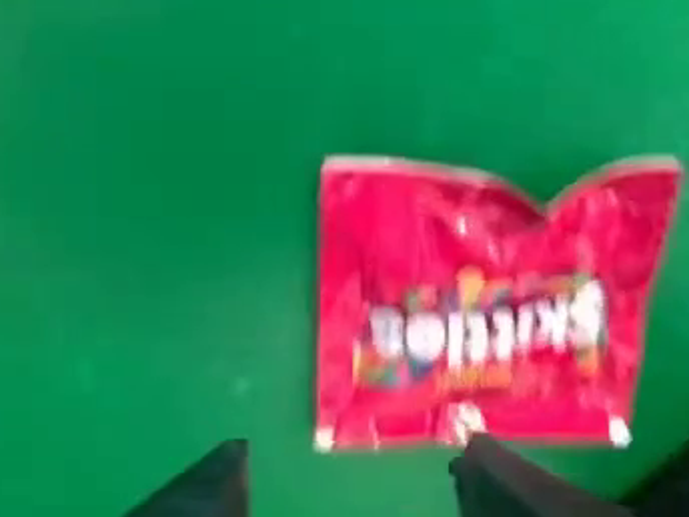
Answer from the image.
To center the shiny red candy packet @ <485, 285> on the tool axis, the gripper moves three centimetres to the right and two centimetres up.
Ignoring sideways offset, the shiny red candy packet @ <485, 285> is ahead of the fingertips along the approach axis by five centimetres.
